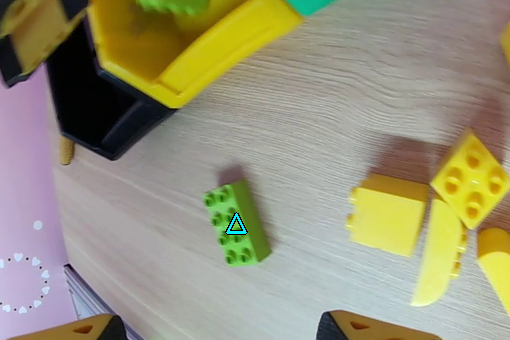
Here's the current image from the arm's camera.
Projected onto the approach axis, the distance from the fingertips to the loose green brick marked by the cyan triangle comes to 13.6 cm.
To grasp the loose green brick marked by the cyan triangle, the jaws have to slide right.
